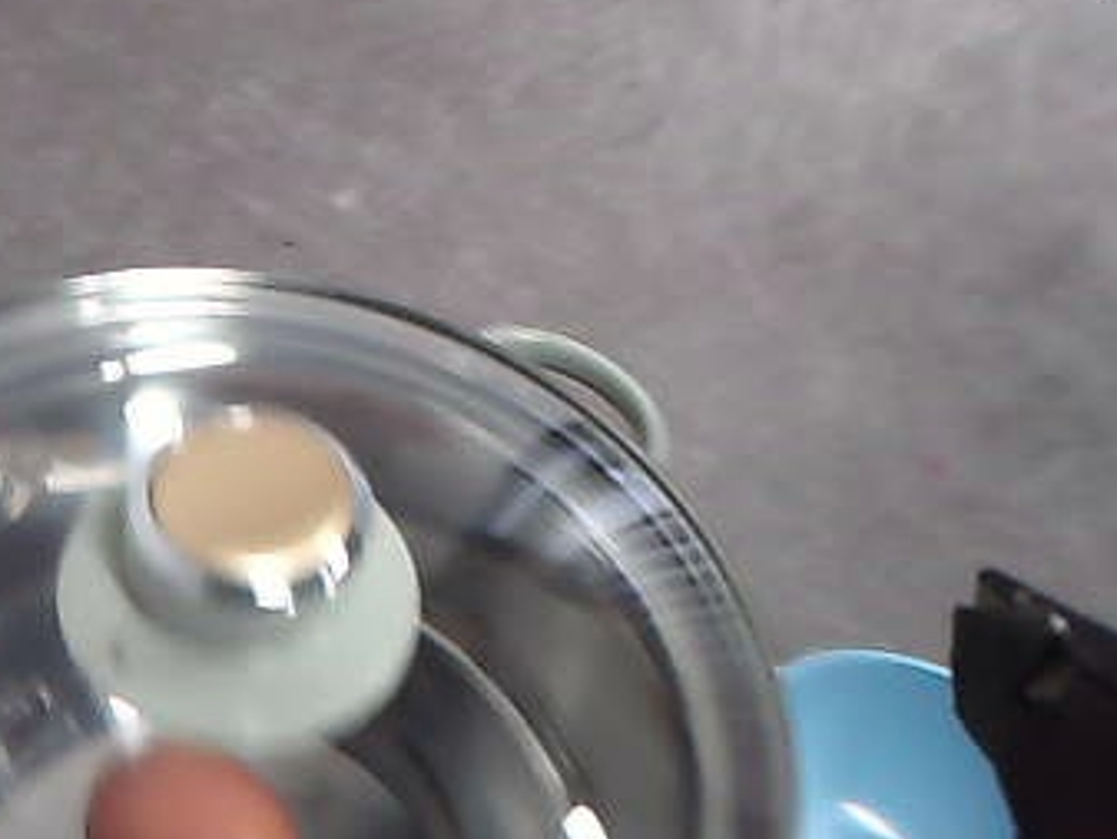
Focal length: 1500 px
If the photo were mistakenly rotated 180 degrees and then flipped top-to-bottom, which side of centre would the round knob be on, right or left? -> Right.
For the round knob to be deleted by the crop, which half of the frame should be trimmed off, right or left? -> Left.
